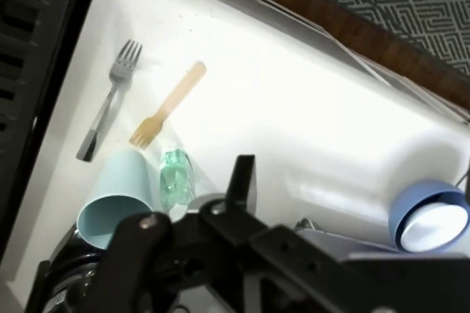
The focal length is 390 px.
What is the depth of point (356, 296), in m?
0.073
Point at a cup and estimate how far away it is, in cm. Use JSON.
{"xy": [112, 205], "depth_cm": 55.8}
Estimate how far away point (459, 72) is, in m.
1.819
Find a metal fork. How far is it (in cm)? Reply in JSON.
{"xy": [122, 68], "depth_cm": 51.1}
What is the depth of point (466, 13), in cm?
166.8
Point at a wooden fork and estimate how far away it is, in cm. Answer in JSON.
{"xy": [148, 129], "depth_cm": 56.3}
